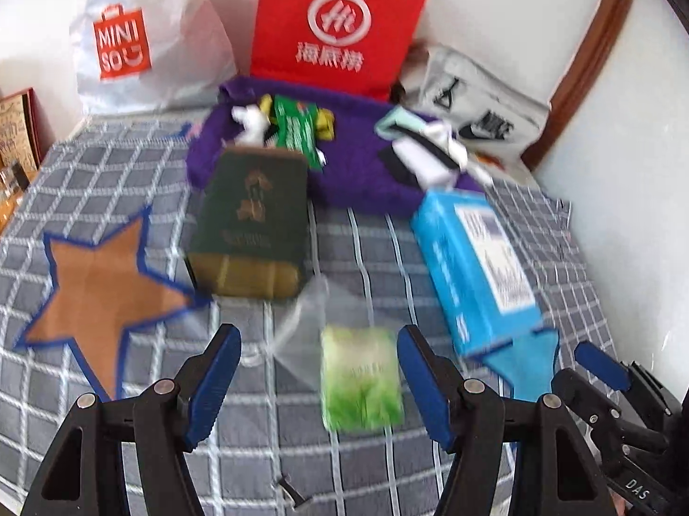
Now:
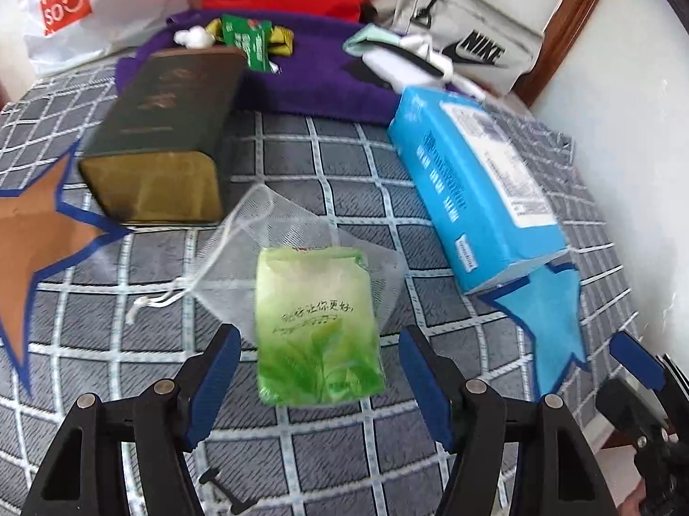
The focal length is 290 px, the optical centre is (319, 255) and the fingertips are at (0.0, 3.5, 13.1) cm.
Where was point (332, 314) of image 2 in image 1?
[372, 372]
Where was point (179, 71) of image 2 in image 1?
[258, 175]
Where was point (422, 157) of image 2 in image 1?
[437, 252]
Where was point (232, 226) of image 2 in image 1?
[301, 309]
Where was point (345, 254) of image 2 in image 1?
[380, 331]
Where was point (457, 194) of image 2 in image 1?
[459, 284]
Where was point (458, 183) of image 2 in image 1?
[461, 276]
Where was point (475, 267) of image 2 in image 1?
[468, 338]
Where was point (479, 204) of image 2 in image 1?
[474, 296]
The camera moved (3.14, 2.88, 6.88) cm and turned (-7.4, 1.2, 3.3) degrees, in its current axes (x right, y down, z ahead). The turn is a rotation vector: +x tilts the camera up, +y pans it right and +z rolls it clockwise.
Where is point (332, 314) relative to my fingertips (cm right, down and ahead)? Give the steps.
In image 1: (372, 372)
Lens distortion: too large to triangulate
Depth by eye ≈ 12.7 cm
Right of the camera = (x − centre x) × depth / focal length = (332 − 319) × 12.7 / 290 = 0.6 cm
Down from the camera = (y − centre y) × depth / focal length = (314 − 255) × 12.7 / 290 = 2.6 cm
From the fingertips = (right, down, depth) − fingertips = (0.6, 2.6, 12.7) − (0.0, 3.5, 13.1) = (0.6, -0.9, -0.4) cm
Between the fingers? yes
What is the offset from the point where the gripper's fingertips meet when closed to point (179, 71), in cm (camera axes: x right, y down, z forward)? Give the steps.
In image 1: (258, 175)
Lens distortion: too large to triangulate
Depth by eye ≈ 13.7 cm
Right of the camera ≈ -8.7 cm
Down from the camera ≈ -11.5 cm
From the fingertips = (right, down, depth) − fingertips = (-8.7, -11.5, 13.7) − (0.0, 3.5, 13.1) = (-8.7, -15.0, 0.6) cm
Between the fingers? no
